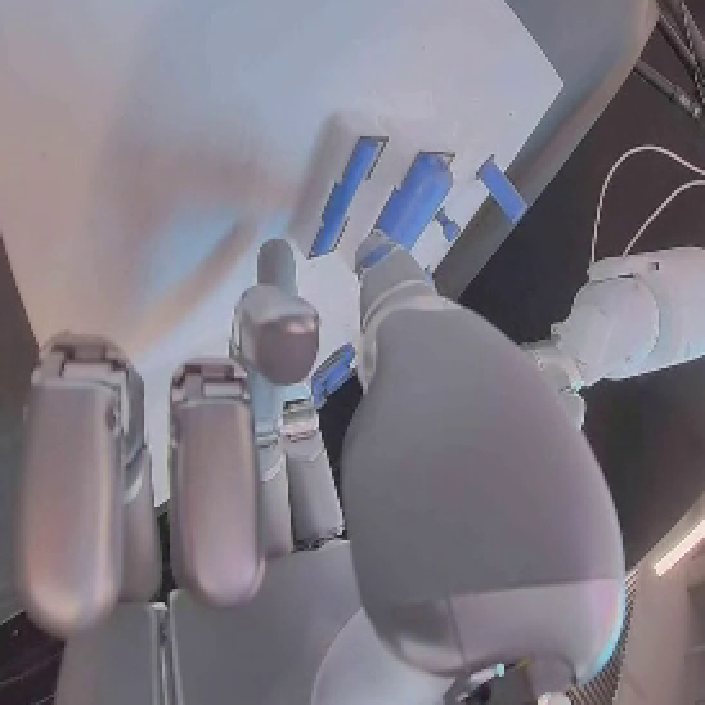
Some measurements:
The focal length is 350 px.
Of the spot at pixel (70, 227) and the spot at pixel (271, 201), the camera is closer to the spot at pixel (70, 227).
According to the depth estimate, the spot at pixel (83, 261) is 8 cm from the camera.
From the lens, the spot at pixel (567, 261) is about 69 cm away.
